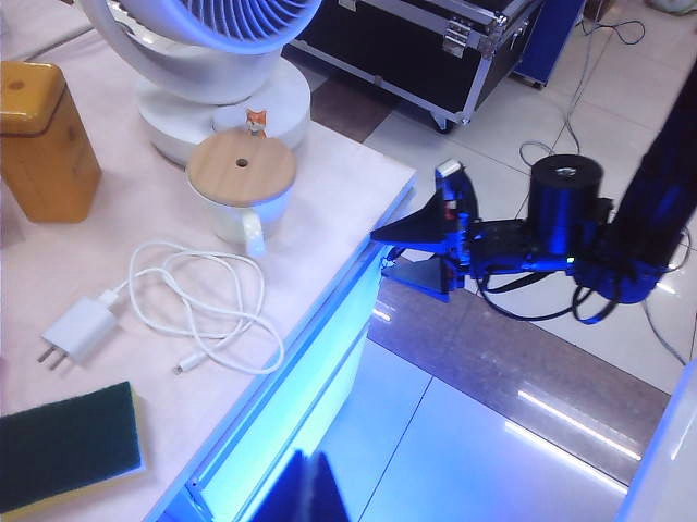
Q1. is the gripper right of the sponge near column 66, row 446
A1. Yes

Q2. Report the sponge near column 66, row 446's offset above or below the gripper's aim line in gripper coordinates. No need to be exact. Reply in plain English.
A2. The gripper's vertical error to the sponge near column 66, row 446, expressed in its own frame, is 21 cm down.

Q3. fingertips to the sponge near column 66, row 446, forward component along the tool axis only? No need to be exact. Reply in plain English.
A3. In the gripper's forward direction, the gap from the tips to the sponge near column 66, row 446 measures 18 cm.

